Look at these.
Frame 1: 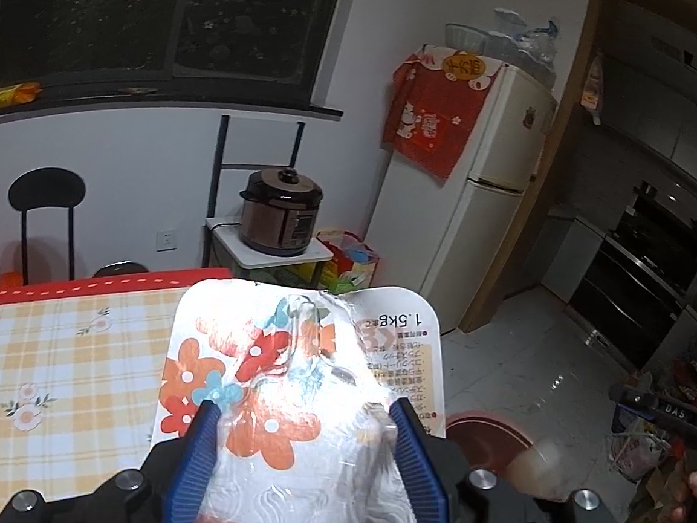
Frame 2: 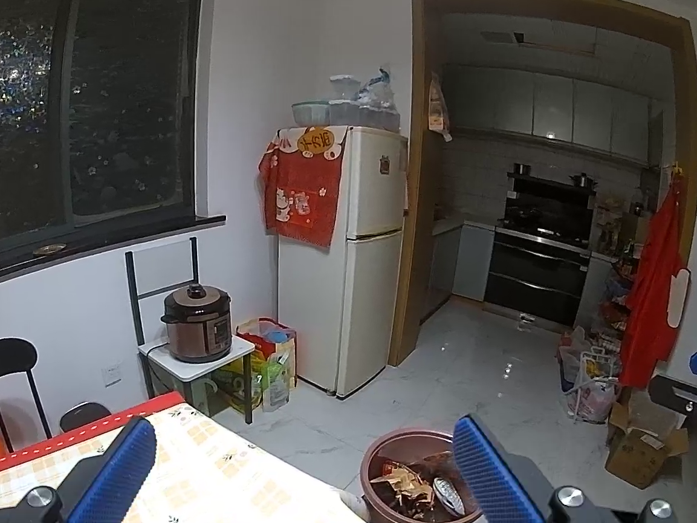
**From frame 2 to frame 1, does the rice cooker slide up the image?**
yes

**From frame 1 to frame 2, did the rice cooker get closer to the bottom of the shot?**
yes

